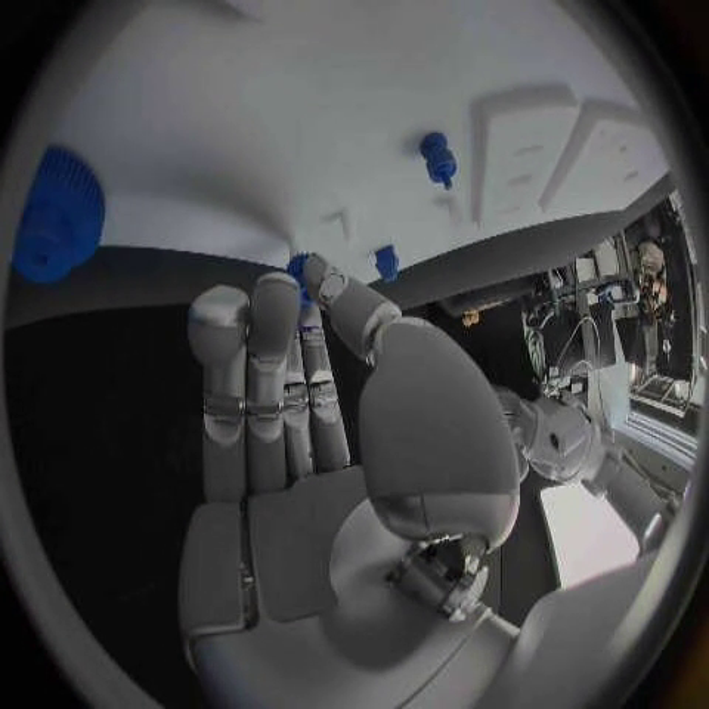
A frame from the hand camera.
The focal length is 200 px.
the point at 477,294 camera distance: 108.8 cm
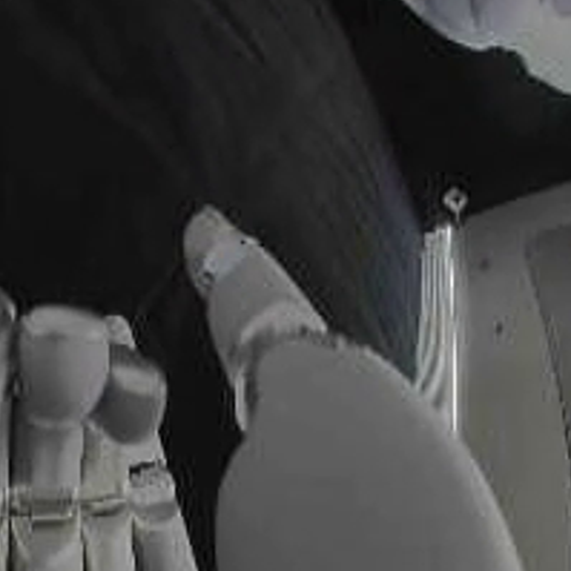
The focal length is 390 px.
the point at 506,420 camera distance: 158.8 cm
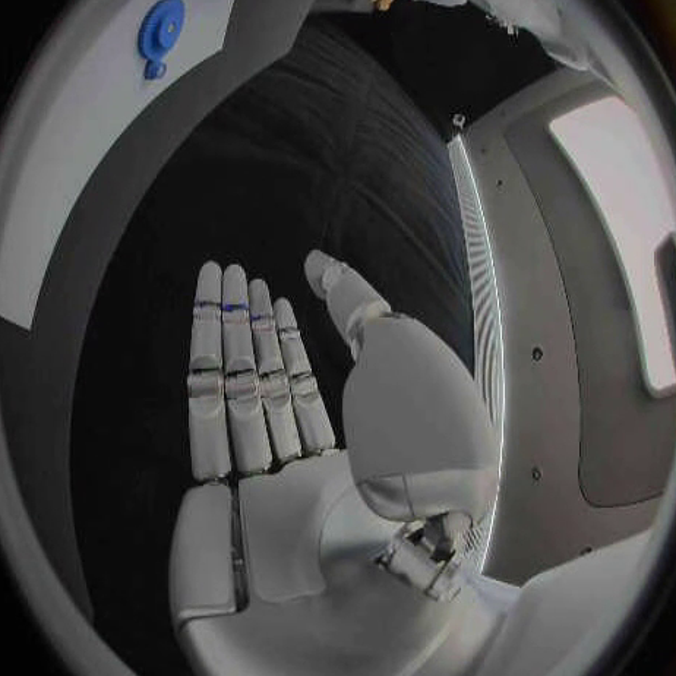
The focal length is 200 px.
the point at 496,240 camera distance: 126.1 cm
